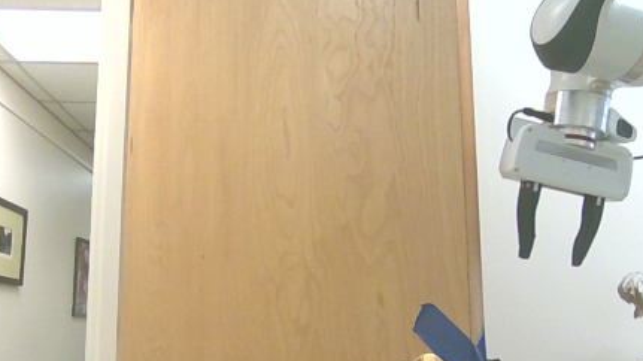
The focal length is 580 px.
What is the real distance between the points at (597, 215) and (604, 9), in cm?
27.9
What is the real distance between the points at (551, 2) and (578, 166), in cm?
22.0
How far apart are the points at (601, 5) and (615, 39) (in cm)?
4.6
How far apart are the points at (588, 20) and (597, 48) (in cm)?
3.8
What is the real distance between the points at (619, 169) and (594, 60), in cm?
19.1
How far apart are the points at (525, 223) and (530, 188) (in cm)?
4.5
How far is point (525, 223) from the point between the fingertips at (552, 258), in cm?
6.8
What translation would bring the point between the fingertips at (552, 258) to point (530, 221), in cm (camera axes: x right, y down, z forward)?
-4.0, -4.9, -2.6
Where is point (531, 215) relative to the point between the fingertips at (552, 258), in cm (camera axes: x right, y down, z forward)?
-3.8, -5.7, -2.6
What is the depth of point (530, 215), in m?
0.770
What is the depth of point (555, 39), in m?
0.662
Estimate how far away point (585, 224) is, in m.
0.802
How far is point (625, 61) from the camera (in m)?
0.678
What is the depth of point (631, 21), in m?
0.655
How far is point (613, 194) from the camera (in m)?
0.802
